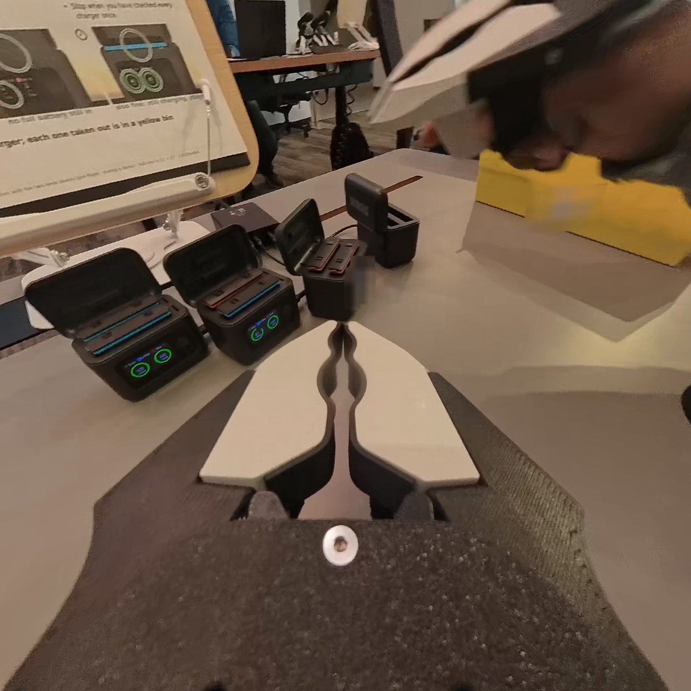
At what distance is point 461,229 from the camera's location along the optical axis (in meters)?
0.41

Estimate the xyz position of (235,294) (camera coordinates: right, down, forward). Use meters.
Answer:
(-0.090, -0.042, 0.238)

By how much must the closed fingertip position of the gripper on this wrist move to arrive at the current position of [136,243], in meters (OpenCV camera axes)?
(-0.295, -0.134, 0.267)

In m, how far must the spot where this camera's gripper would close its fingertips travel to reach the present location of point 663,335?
0.30

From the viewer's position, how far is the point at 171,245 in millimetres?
408

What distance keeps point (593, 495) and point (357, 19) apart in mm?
2486

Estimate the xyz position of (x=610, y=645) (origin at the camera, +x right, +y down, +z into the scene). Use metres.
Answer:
(0.039, 0.044, 0.042)

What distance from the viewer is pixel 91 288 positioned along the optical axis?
220 mm

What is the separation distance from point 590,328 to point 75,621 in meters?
0.35

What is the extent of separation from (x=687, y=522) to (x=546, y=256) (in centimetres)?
28.7

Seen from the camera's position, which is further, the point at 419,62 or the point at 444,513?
the point at 419,62

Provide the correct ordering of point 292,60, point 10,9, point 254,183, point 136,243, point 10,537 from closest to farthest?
point 10,537 → point 10,9 → point 136,243 → point 292,60 → point 254,183

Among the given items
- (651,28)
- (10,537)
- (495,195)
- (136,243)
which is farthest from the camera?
(495,195)

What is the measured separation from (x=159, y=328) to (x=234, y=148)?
0.675 feet

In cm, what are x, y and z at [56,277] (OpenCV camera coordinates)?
(-20.1, -4.8, 20.2)

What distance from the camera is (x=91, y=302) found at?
225 mm

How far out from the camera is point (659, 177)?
0.581ft

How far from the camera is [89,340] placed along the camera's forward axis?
0.21m

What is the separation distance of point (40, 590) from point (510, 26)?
370 millimetres

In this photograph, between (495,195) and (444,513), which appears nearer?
(444,513)

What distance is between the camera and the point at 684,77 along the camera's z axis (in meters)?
0.14

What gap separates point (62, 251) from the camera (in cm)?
188.4

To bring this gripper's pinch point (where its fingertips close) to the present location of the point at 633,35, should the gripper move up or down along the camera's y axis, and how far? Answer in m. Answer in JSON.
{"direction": "up", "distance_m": 0.138}

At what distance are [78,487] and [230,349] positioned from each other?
0.425 ft

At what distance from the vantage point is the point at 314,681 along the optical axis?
3.6cm

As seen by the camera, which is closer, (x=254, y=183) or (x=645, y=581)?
(x=645, y=581)

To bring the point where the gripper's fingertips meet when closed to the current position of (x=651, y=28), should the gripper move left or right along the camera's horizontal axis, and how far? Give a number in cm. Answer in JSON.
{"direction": "right", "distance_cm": 14.5}
